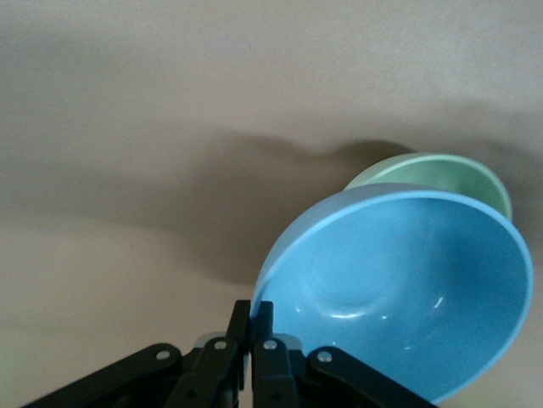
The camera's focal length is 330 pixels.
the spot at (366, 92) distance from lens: 234 millimetres
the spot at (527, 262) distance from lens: 141 millimetres
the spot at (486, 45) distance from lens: 225 millimetres
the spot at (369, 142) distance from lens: 250 millimetres
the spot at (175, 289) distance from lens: 296 millimetres
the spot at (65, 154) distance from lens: 240 millimetres
